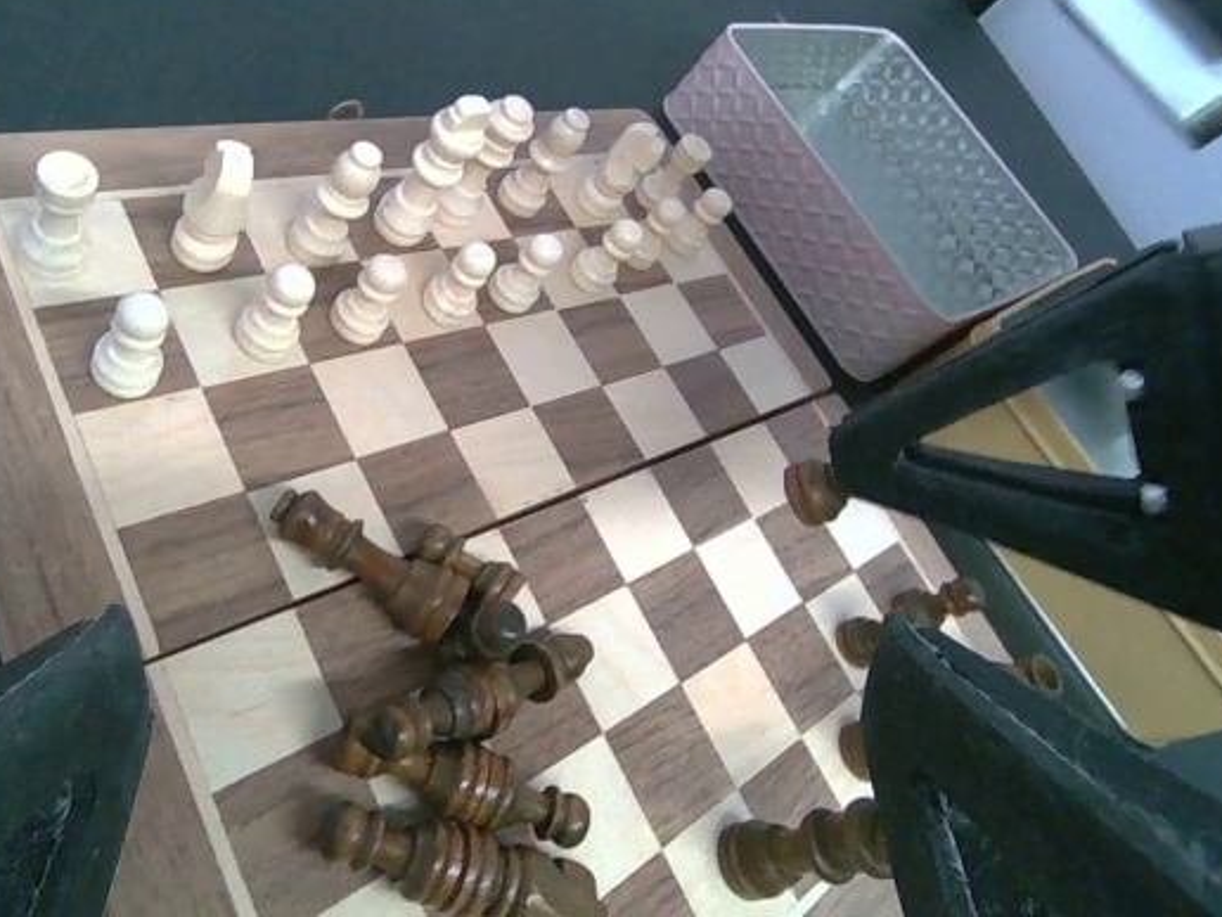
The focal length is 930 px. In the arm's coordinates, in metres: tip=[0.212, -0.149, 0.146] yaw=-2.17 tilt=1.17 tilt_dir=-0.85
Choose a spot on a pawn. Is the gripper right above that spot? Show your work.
Pawn: pixel (266, 330)
Where the gripper would land: (209, 849)
Offset right in the picture ≈ -0.011 m (measured in the arm's xy plane; from this camera angle, the point appears right of the landing spot)
Offset up in the picture ≈ 0.116 m
Picture right, in the arm's axes = (cos(yaw), sin(yaw)) = (cos(-2.17), sin(-2.17)) = (-0.564, -0.826)
Picture up, in the arm's axes = (-sin(yaw), cos(yaw)) = (0.826, -0.564)
Move = offset right × picture right + offset up × picture up = -0.011 × (-0.564, -0.826) + 0.116 × (0.826, -0.564) = (0.102, -0.056) m
Target = tip + move = (0.212, -0.149) + (0.102, -0.056) = (0.314, -0.205) m
Length of the move = √(0.102² + (-0.056)²) = 0.116 m
Lined up (within 0.02 m)? 0.116 ≥ 0.02, so no
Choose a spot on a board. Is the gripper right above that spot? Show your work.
Board: pixel (714, 702)
Where the gripper would land: (209, 849)
Offset right in the picture ≈ 0.128 m
Offset up in the picture ≈ 0.048 m
Picture right, in the arm's axes = (cos(yaw), sin(yaw)) = (cos(-2.17), sin(-2.17)) = (-0.564, -0.826)
Picture up, in the arm's axes = (-sin(yaw), cos(yaw)) = (0.826, -0.564)
Move = offset right × picture right + offset up × picture up = 0.128 × (-0.564, -0.826) + 0.048 × (0.826, -0.564) = (-0.033, -0.133) m
Target = tip + move = (0.212, -0.149) + (-0.033, -0.133) = (0.179, -0.282) m
Length of the move = √((-0.033)² + (-0.133)²) = 0.137 m
Lined up (within 0.02 m)? 0.137 ≥ 0.02, so no
